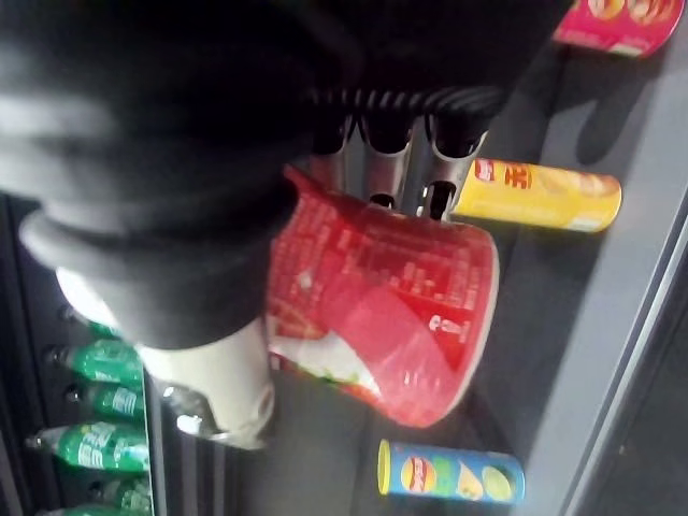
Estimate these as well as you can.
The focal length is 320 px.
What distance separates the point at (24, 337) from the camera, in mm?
570 millimetres
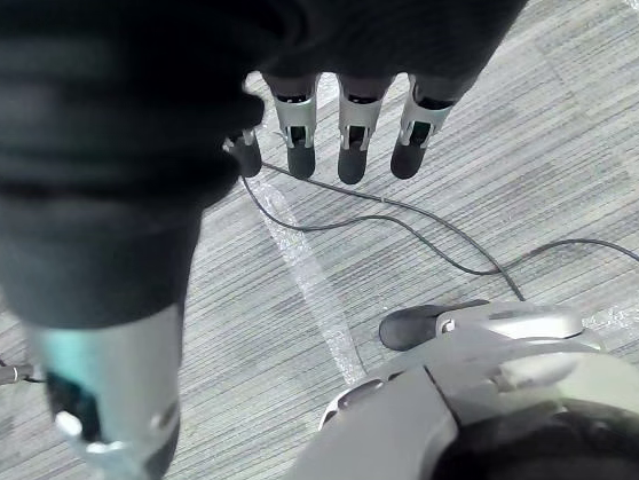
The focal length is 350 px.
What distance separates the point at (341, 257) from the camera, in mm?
626 millimetres
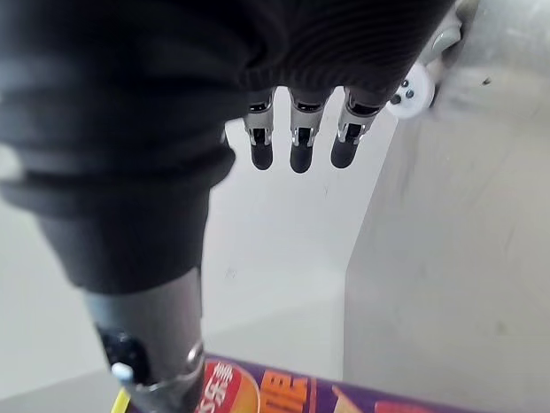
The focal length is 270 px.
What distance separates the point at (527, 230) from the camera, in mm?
165 millimetres
